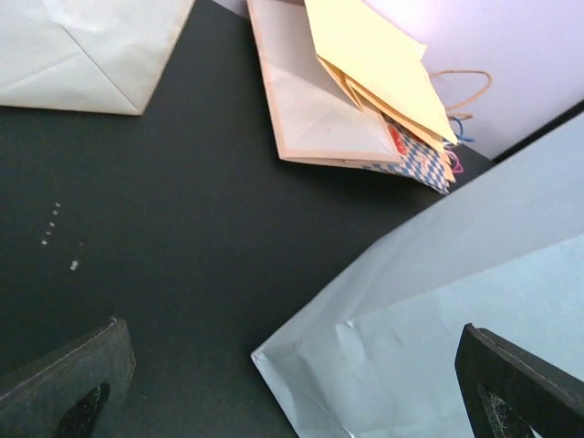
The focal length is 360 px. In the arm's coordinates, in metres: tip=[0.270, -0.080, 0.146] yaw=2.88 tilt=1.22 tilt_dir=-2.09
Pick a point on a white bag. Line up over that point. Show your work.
White bag: pixel (359, 365)
Spot straight below the gripper: (140, 423)
Gap right in the picture ~ 0.078 m
Gap up in the picture ~ 0.024 m
Picture right, in the arm's axes = (cos(yaw), sin(yaw)) = (cos(2.88), sin(2.88)) = (-0.966, 0.259)
Picture up, in the arm's axes = (-sin(yaw), cos(yaw)) = (-0.259, -0.966)
Move = gap right * picture right + gap up * picture up = 0.078 * (-0.966, 0.259) + 0.024 * (-0.259, -0.966) = (-0.082, -0.003) m
New position = tip + move = (0.270, -0.080) + (-0.082, -0.003) = (0.188, -0.083) m
Distance to move = sqrt((-0.082)**2 + (-0.003)**2) = 0.082 m
Lined up before the move (within 0.02 m)? 0.082 >= 0.02, so no
